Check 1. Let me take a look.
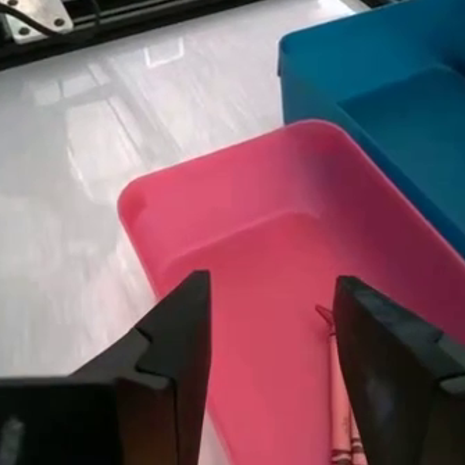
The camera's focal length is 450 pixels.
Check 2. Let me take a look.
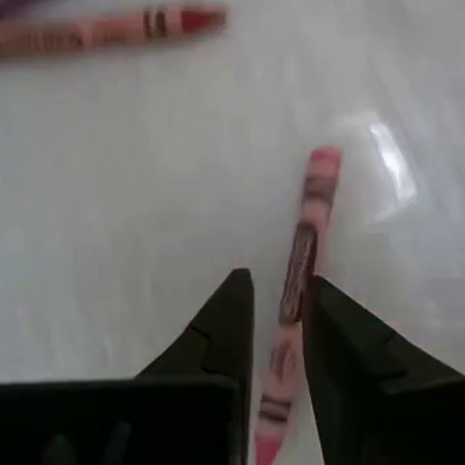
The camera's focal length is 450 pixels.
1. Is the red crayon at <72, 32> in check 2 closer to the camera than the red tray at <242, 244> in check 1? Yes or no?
Yes.
